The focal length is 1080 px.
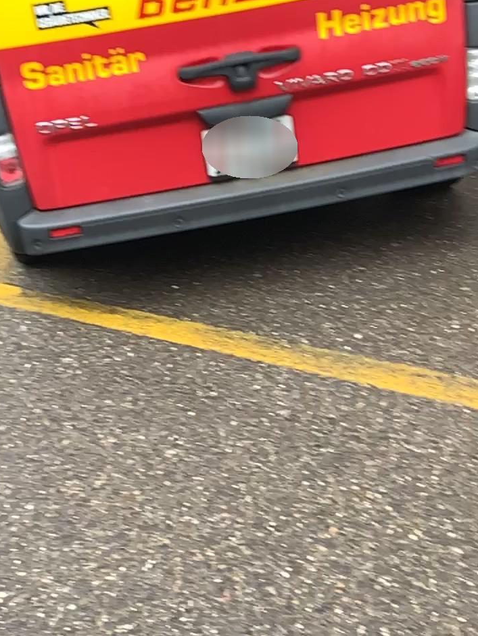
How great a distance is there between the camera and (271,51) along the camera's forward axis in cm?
351

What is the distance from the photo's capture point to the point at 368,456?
8.91ft

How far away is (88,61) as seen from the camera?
3432 mm

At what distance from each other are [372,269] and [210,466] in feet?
4.19

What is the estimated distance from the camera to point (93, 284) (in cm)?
393

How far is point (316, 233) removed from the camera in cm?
414

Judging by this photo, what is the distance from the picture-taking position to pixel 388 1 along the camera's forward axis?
139 inches

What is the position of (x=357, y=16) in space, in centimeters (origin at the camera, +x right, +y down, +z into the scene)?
(38, -98, 352)

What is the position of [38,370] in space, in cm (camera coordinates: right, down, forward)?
(-63, 17, 338)

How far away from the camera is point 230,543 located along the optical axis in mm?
2469

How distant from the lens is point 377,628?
2.16 metres

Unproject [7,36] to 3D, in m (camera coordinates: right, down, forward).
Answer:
(-0.72, -0.88, 3.38)

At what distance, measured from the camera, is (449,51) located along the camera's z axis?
143 inches

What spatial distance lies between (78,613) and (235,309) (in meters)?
1.50

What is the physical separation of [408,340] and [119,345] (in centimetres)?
92
